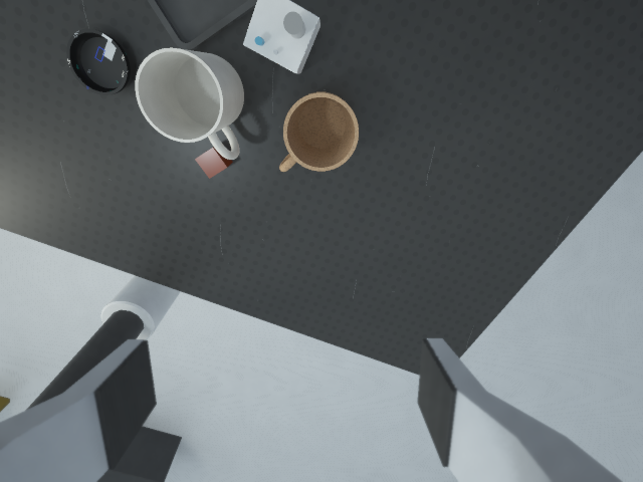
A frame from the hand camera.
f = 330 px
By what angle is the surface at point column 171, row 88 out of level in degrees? 88
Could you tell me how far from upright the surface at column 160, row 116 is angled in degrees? 0
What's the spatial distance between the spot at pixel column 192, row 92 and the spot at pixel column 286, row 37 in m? 0.153
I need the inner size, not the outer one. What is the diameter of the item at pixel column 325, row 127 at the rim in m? 0.075
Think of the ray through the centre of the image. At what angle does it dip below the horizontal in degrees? 63
